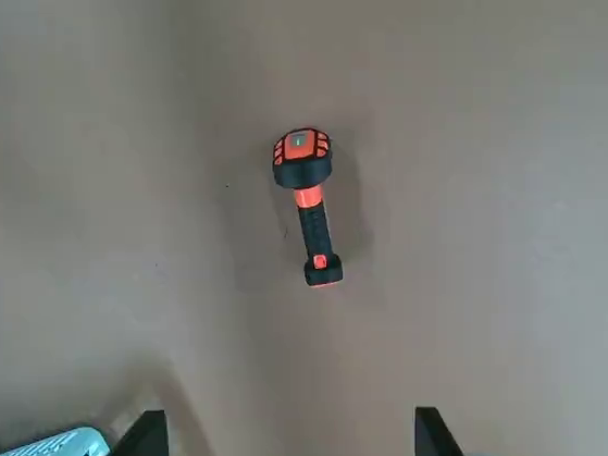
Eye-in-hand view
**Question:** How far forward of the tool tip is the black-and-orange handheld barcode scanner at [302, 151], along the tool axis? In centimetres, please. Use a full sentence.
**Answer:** The fingertips would draw even with the black-and-orange handheld barcode scanner at [302, 151] after a forward move of 34.8 cm.

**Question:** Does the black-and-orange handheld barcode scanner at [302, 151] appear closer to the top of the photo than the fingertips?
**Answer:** Yes.

